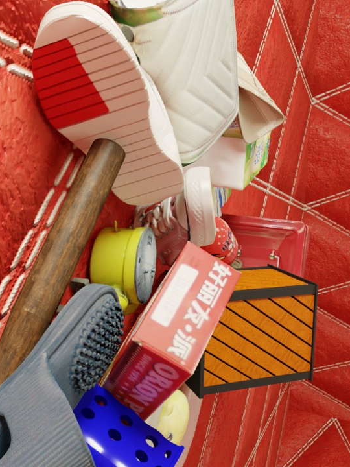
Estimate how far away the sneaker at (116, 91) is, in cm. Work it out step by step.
Edge pixels: (50, 9), (166, 198)
Actual size across the view ≈ 20.6 cm
Size in pixels = √((166 - 50)² + (198 - 9)²) = 222 px
Focal length ≈ 590 px
Depth = focal length × actual size / size in pixels = 590 × 20.6 / 222 = 54.7 cm
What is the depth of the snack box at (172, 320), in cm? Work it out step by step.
Edge pixels: (219, 260), (127, 407)
Actual size across the view ≈ 17.3 cm
Size in pixels = √((219 - 127)² + (407 - 260)²) = 173 px
Depth = focal length × actual size / size in pixels = 590 × 17.3 / 173 = 59.0 cm
